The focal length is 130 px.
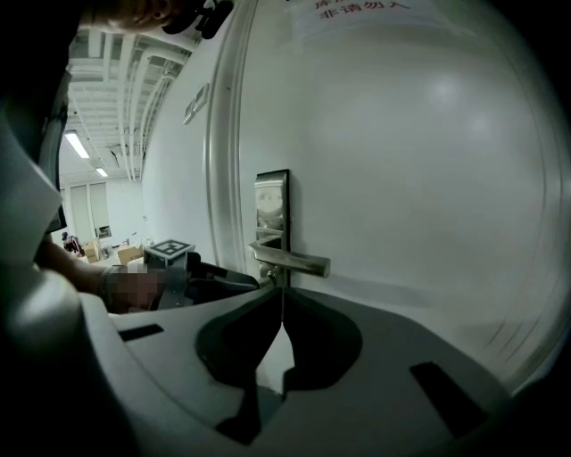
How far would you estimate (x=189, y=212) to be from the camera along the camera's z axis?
18.05 inches

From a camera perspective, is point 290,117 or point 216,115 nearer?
point 290,117

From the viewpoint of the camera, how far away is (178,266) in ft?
0.492

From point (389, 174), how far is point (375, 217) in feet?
0.177

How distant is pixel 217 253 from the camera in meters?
0.326

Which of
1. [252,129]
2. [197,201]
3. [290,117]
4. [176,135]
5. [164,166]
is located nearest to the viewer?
[290,117]

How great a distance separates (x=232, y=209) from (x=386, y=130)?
1.010 feet

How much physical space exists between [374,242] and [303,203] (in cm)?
11.2

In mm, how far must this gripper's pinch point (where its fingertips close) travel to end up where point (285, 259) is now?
54

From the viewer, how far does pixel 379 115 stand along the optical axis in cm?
11.9

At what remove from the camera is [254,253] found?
18.8 centimetres

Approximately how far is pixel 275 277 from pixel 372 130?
275mm

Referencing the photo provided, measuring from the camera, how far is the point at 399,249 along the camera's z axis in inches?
5.30

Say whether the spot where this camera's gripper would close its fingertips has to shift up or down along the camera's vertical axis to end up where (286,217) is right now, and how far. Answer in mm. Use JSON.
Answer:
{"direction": "up", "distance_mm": 62}

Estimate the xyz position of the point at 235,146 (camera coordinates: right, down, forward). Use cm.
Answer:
(-11.0, -16.7, 26.4)

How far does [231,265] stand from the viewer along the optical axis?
0.324 meters

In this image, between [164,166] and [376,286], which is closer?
[376,286]

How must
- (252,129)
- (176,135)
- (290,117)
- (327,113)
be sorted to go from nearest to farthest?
(327,113)
(290,117)
(252,129)
(176,135)

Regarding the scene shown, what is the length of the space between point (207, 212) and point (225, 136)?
19.3 centimetres

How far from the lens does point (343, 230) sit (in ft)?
0.569

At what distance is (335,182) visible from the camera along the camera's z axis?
16.8cm

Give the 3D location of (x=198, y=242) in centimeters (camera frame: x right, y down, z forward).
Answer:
(-31.7, 7.0, 44.3)

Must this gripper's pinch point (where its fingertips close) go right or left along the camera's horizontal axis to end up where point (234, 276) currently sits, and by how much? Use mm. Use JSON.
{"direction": "left", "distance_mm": 73}

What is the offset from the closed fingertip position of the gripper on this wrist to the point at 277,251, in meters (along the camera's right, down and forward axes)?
(-0.004, -0.016, 0.067)

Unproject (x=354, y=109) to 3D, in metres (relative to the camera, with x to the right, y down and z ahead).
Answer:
(0.090, -0.148, 0.133)

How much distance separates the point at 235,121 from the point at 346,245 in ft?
1.103

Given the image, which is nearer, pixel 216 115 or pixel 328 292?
pixel 328 292
